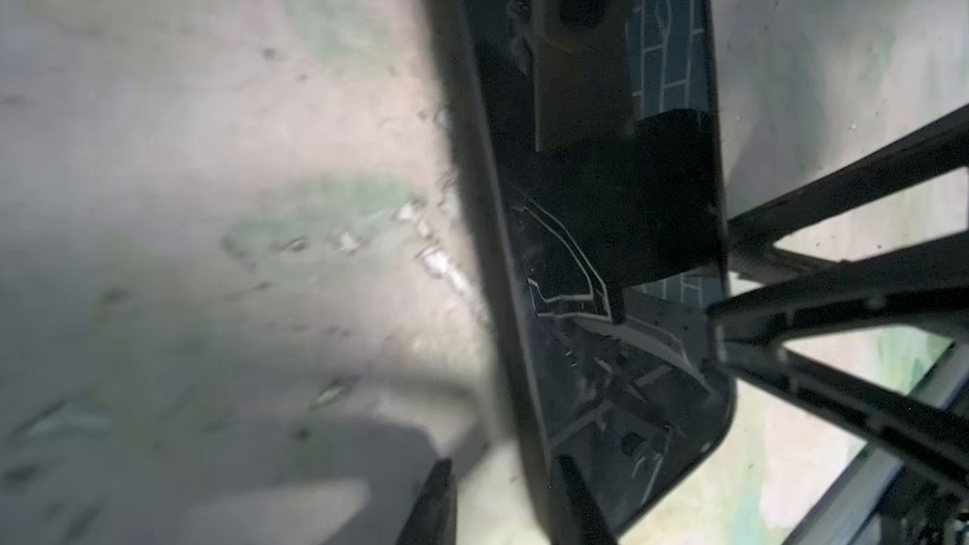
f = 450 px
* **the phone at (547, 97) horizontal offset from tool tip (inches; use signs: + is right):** 0.4
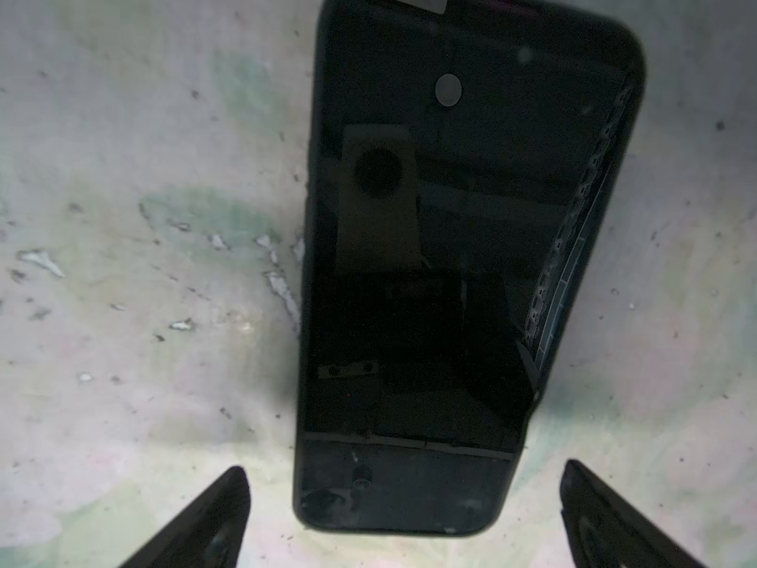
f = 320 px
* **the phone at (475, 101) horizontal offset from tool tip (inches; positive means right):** 0.8
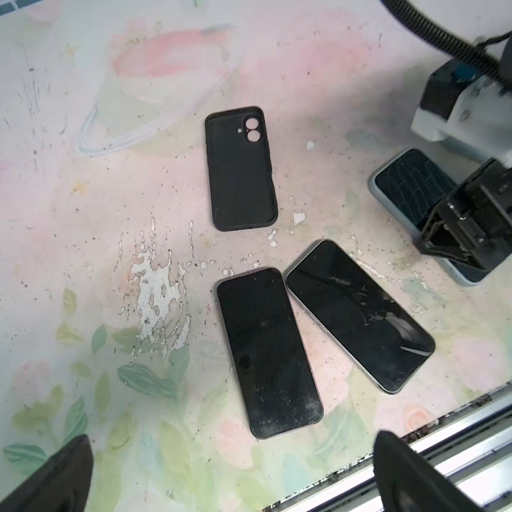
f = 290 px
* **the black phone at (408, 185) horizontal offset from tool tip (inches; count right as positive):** 8.0
